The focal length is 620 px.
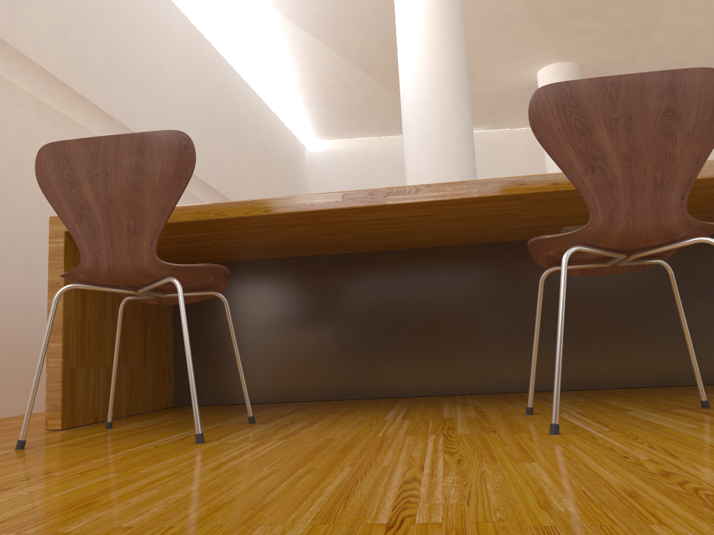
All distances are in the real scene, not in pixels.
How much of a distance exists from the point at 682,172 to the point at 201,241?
1407mm

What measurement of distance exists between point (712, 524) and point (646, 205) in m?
0.79

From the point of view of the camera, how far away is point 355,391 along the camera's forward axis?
232 centimetres

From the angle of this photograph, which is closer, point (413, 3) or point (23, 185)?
point (23, 185)

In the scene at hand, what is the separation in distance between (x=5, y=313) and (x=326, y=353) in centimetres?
123

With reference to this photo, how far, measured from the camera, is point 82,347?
1.83 m

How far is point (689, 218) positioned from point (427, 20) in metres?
2.84

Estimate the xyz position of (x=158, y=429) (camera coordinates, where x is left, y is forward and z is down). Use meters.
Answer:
(0.52, 1.61, 0.42)

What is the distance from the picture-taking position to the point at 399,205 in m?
1.67

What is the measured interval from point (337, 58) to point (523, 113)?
2701mm

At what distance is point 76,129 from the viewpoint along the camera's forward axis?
10.8 feet

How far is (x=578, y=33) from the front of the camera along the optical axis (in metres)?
5.75

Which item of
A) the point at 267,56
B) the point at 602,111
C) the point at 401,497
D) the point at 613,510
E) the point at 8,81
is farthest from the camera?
the point at 267,56

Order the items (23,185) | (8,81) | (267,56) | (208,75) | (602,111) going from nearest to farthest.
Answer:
(602,111)
(23,185)
(8,81)
(208,75)
(267,56)

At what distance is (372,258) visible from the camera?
93.7 inches

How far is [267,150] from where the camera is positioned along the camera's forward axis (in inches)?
247

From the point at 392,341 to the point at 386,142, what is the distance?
20.4ft

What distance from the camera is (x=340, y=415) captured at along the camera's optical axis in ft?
5.69

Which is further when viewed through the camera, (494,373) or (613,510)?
(494,373)

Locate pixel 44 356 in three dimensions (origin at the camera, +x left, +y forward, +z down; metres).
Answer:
(0.70, 1.38, 0.20)

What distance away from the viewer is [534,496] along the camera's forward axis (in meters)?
0.69

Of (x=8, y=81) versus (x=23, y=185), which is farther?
(x=8, y=81)

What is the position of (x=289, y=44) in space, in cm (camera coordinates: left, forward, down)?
(63, 574, -207)
